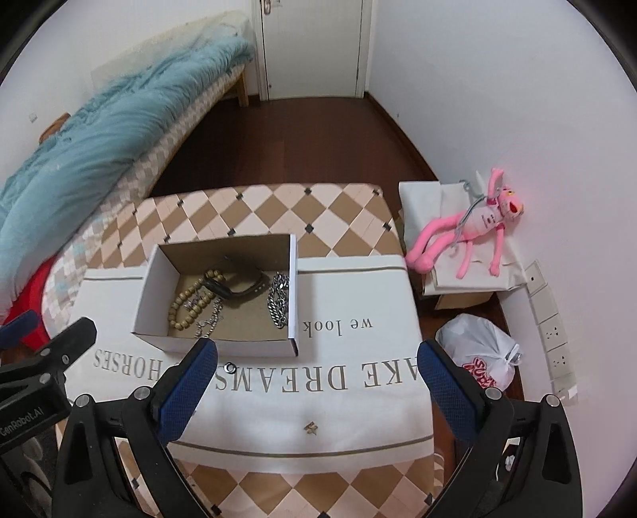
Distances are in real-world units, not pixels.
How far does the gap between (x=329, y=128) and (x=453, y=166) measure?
2.905ft

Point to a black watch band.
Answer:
(239, 289)

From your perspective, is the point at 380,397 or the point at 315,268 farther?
the point at 315,268

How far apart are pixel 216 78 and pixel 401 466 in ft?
5.025

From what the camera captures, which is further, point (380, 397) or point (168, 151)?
point (168, 151)

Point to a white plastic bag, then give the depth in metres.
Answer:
(478, 355), 0.530 metres

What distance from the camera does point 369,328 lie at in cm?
28.3

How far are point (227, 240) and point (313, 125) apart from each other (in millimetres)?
1513

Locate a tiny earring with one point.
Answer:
(311, 428)

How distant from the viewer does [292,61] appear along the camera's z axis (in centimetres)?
146.7

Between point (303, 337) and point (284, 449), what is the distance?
13.3cm

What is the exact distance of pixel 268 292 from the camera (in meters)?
0.306

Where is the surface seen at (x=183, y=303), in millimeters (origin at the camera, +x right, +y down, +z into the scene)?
(-178, 43, 293)

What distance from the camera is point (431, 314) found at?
2.480ft

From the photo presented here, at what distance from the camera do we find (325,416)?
22.9 centimetres

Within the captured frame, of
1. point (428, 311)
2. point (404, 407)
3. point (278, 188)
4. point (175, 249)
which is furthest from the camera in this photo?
point (428, 311)

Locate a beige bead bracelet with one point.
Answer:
[181, 311]

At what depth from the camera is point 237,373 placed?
0.829 feet

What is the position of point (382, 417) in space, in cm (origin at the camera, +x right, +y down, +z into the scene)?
(7.2, 15.9, 22.7)

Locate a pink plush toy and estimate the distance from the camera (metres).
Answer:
(474, 235), 0.652 metres

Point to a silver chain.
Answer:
[279, 299]

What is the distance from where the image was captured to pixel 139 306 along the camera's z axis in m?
0.217

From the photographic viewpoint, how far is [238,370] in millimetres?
254
